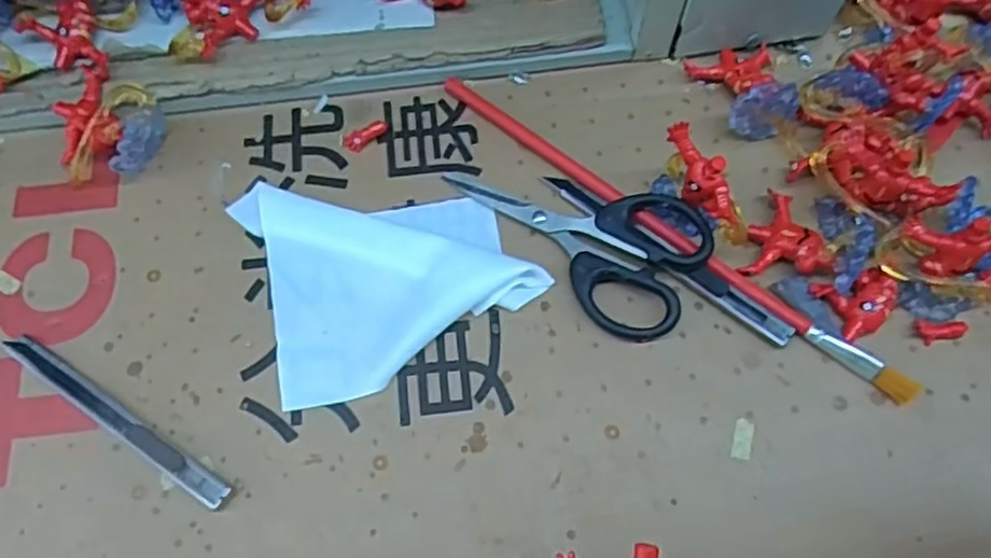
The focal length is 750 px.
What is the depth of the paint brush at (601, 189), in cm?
35.2
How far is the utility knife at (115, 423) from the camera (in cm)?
31.9
